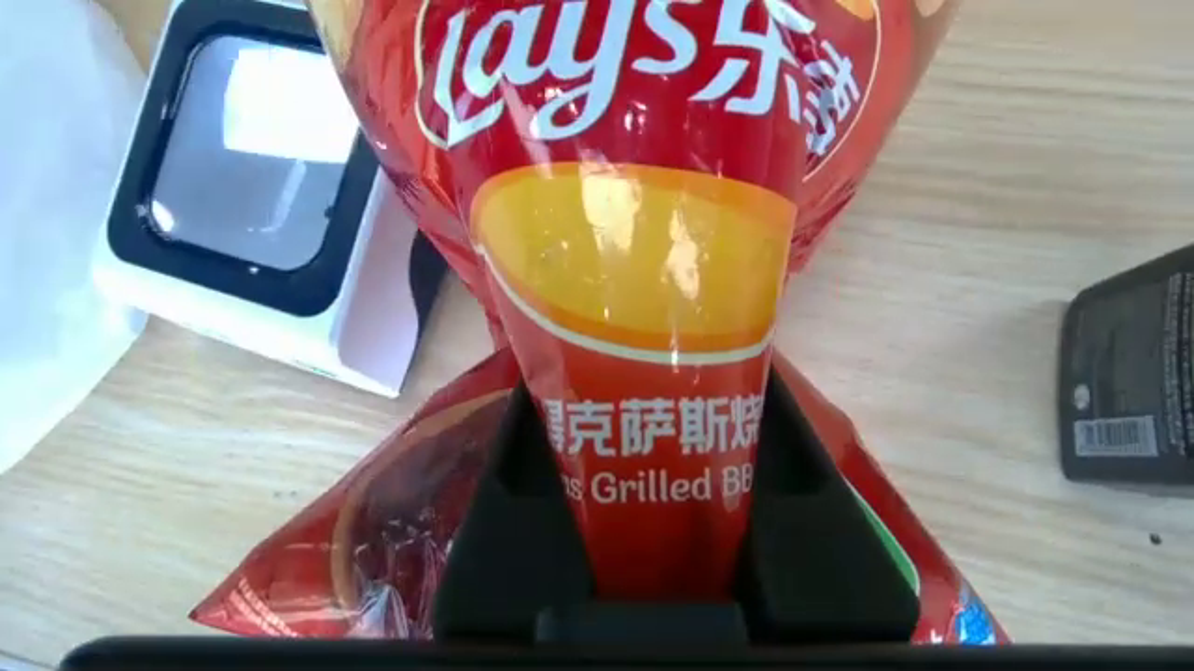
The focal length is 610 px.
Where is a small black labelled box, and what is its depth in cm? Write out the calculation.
Position in the image: (1129, 373)
Opposite edges: (1124, 273), (1124, 481)
Span in pixels = 481 − 273 = 208 px
True span ≈ 6.0 cm
Distance = focal length × true span / span in pixels = 610 × 6.0 / 208 = 17.6 cm
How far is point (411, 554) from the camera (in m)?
0.103
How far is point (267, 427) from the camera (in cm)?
23.6
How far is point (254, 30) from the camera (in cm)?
19.3
